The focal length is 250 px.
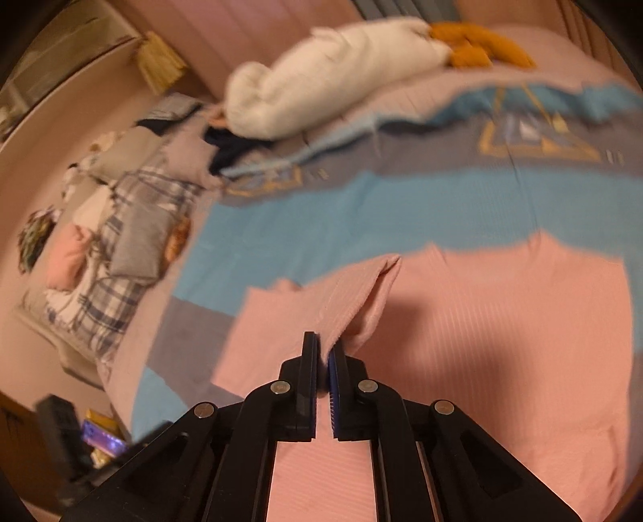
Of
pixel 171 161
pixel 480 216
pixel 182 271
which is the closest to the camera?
pixel 480 216

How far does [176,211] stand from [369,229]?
25.05 inches

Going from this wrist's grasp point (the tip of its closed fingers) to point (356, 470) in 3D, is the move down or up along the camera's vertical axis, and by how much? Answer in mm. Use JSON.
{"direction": "down", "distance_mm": 132}

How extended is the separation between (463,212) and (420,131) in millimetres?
211

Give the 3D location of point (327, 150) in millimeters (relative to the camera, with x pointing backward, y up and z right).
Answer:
(-479, 264, 15)

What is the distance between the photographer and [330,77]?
359 millimetres

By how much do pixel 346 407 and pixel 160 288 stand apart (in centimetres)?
67.8

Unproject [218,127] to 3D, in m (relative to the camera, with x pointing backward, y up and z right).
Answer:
(-0.526, 0.390, -0.269)

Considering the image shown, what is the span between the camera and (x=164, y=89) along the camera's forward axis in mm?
980

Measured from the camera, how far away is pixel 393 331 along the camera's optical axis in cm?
22.3

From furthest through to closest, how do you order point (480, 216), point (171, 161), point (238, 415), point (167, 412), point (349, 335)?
point (171, 161), point (167, 412), point (480, 216), point (349, 335), point (238, 415)

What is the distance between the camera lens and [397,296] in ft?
0.787

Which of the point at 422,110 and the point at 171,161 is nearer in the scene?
the point at 422,110

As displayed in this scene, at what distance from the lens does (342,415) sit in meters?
0.069

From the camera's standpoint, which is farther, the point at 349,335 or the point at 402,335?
the point at 402,335

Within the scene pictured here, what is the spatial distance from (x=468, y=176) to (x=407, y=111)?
179mm

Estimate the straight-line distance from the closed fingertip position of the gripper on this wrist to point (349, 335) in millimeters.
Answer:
15

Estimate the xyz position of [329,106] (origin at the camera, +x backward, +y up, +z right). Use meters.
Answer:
(-0.415, 0.340, 0.017)

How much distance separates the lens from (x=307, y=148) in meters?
0.513

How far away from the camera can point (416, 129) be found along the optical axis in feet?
1.185

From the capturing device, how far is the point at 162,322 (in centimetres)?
44.8

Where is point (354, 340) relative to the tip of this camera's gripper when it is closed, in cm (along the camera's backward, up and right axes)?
(-0.1, 0.2, 1.7)

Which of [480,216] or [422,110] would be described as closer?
[480,216]

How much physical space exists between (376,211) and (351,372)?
0.892ft

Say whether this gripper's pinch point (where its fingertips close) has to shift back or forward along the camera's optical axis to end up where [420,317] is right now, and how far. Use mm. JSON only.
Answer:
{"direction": "forward", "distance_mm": 87}

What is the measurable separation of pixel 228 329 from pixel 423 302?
269mm

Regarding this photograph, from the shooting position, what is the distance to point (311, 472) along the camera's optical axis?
0.179 m
